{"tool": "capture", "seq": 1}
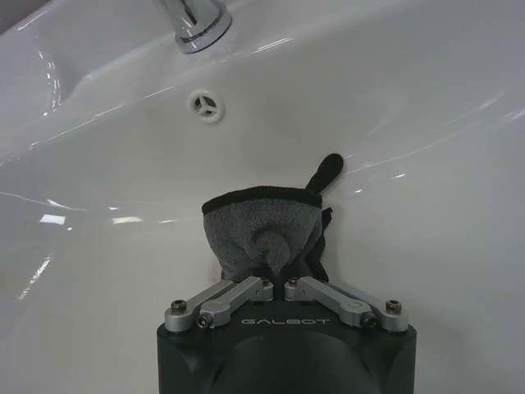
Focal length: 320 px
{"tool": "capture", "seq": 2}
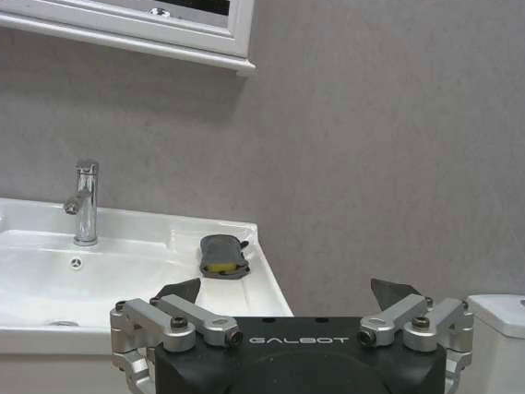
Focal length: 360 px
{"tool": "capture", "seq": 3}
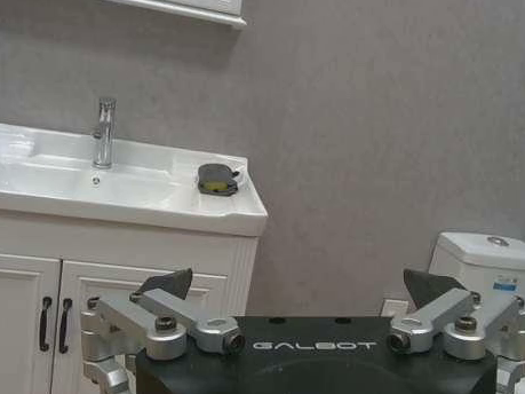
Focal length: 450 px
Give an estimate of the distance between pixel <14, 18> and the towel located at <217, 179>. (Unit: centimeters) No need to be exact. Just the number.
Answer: 69
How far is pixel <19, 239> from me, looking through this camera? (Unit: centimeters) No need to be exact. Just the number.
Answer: 87
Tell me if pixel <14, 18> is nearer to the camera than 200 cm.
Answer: yes
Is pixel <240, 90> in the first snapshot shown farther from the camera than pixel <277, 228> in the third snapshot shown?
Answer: no
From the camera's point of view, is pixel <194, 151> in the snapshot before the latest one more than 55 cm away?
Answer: yes
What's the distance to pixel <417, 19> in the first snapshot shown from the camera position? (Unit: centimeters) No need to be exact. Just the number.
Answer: 18
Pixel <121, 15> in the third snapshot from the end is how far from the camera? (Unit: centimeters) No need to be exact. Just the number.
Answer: 30
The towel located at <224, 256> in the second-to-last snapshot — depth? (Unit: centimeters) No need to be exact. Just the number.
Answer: 77
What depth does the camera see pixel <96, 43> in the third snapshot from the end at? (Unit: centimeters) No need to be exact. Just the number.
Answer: 32
